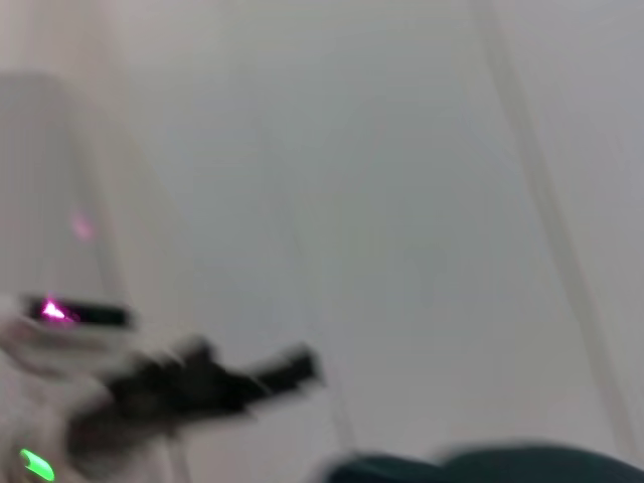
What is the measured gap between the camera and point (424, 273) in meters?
0.607

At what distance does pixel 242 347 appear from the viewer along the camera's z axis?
918mm

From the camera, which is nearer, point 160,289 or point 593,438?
point 593,438

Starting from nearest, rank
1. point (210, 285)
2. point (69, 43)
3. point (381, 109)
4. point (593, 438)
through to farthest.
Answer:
point (593, 438), point (381, 109), point (210, 285), point (69, 43)

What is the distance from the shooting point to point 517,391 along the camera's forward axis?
0.550m

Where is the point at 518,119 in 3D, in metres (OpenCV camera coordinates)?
(0.158, -0.103, 0.509)

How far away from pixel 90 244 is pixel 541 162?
1047 millimetres

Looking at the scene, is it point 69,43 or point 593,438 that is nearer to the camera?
point 593,438

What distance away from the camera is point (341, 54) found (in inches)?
25.27

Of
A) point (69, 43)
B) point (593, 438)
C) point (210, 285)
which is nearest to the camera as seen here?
point (593, 438)

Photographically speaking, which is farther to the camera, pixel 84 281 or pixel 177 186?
pixel 84 281

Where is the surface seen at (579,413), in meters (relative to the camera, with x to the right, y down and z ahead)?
(0.207, 0.140, 0.508)

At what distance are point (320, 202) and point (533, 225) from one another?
27.1cm

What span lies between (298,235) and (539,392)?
0.344 metres

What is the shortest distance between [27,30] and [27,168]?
40.1 centimetres

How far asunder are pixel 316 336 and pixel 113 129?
0.652 m

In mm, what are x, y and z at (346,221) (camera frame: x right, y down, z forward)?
(20, -24, 683)

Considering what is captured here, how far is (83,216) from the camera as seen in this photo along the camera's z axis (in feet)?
4.248

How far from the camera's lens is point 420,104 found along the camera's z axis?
0.579 meters

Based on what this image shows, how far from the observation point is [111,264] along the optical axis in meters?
1.309

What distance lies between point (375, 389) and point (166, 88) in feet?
1.875

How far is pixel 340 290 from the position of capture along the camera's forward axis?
710 millimetres

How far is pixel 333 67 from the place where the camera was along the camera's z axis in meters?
0.655
